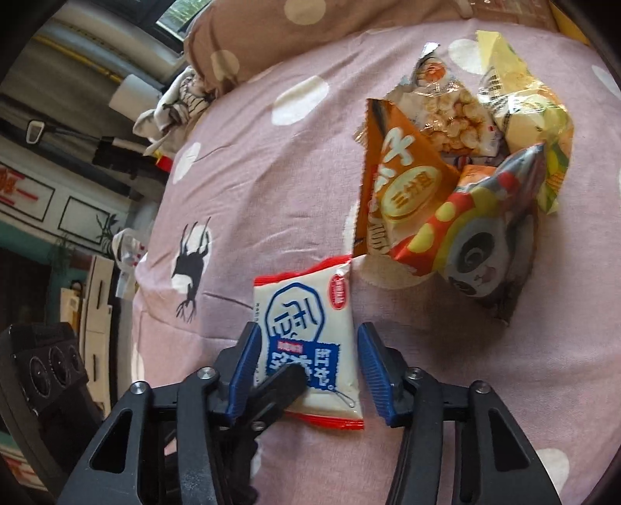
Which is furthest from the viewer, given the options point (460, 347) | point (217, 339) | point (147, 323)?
point (147, 323)

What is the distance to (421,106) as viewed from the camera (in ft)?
0.282

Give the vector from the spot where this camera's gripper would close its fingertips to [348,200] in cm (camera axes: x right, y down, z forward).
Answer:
(2.4, -7.8, 1.8)

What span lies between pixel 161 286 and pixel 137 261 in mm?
542

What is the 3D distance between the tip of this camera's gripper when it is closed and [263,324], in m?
0.032

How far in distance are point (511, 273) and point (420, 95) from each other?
8.9 centimetres

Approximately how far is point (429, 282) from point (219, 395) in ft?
0.349

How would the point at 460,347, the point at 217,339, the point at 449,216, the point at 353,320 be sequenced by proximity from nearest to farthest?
the point at 449,216 → the point at 460,347 → the point at 353,320 → the point at 217,339

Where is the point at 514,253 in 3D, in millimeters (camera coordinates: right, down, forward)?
(72, -4, 61)

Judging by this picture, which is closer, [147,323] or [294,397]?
[294,397]

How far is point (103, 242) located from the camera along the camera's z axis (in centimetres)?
150.3

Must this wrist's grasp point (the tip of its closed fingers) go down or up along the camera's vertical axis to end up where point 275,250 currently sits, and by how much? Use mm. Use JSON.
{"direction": "up", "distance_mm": 47}

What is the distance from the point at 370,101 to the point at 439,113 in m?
0.038

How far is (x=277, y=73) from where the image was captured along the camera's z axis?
0.261 meters

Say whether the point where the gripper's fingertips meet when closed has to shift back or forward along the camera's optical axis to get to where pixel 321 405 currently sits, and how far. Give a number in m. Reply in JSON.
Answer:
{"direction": "back", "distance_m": 0.022}

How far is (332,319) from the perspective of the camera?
0.118 metres

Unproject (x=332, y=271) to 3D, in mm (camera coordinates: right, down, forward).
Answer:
(13, 3, 130)

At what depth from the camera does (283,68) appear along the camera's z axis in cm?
25.9

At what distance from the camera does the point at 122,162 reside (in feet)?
2.682

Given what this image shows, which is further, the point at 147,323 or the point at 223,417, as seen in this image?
the point at 147,323

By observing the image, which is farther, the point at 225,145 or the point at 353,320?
the point at 225,145

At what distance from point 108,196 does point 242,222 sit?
2324 millimetres

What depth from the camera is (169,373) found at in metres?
0.197

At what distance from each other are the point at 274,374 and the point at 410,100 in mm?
149

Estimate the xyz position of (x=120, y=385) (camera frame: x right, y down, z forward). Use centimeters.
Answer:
(-152.5, 96.5, 130.1)

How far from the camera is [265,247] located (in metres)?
0.172

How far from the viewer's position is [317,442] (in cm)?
11.2
